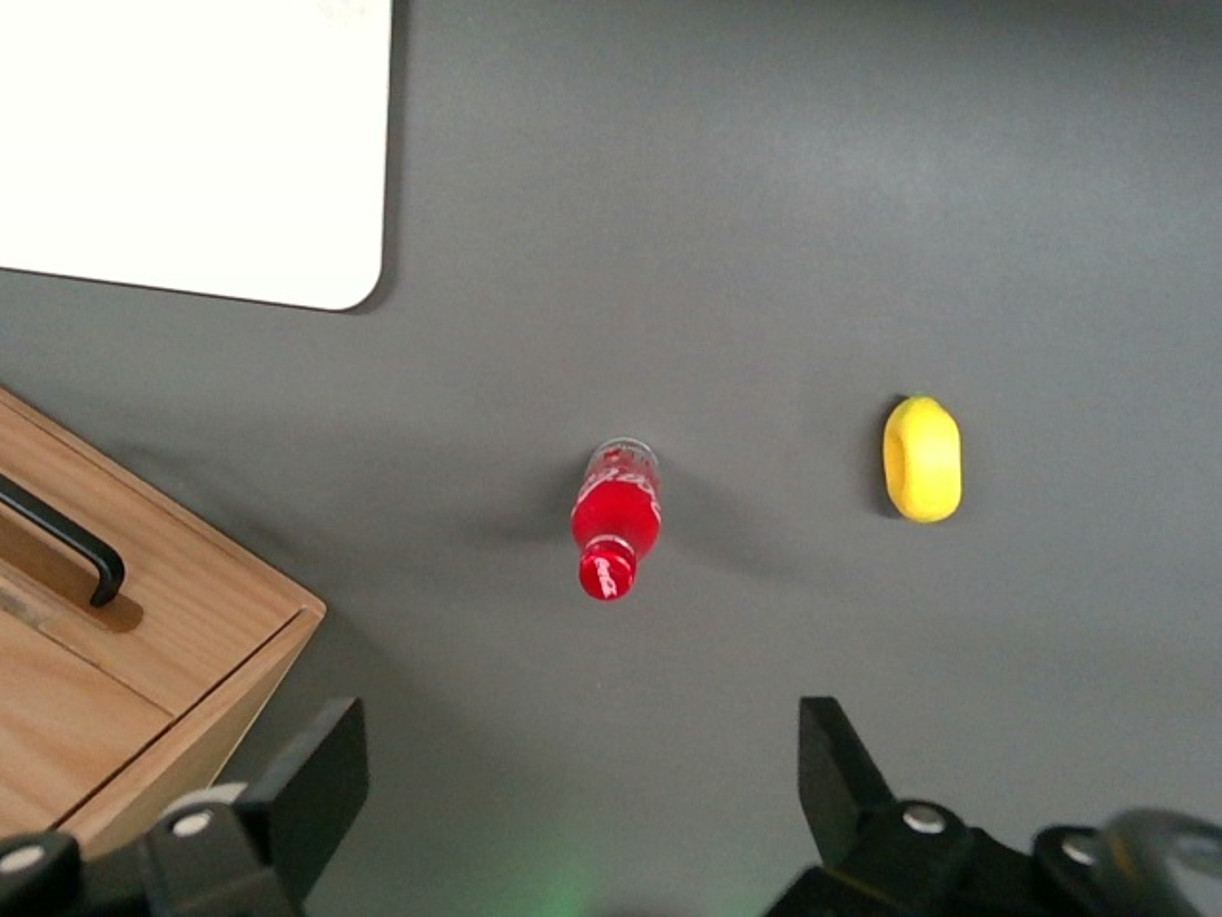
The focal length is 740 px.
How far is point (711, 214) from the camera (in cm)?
48.2
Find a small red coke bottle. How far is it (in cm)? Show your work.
Position in the image: (617, 514)
Opposite edges: (571, 518), (659, 518)
Size in pixels = 659 - 571 = 88 px
Physical size ≈ 5.0 cm
Distance from the camera = focal length · physical size / size in pixels = 740 · 5.0 / 88 = 42.0 cm
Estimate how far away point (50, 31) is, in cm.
47.1
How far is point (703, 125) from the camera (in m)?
0.47
